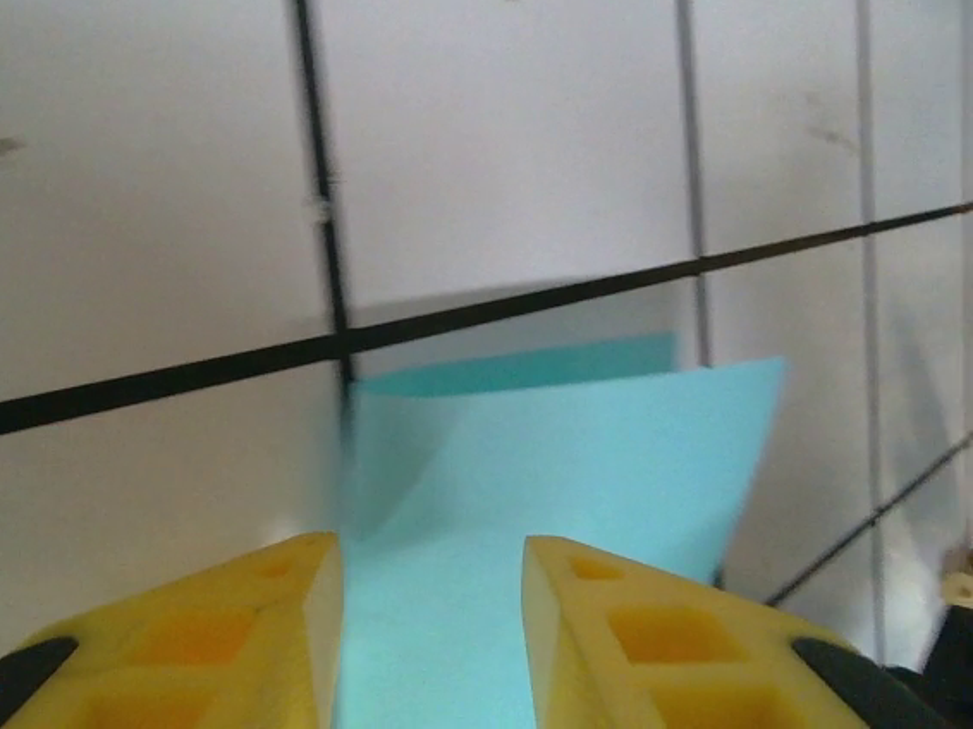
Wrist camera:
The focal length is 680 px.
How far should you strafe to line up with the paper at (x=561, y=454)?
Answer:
right 2.7 cm
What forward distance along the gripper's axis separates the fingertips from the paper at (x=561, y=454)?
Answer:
4.2 cm
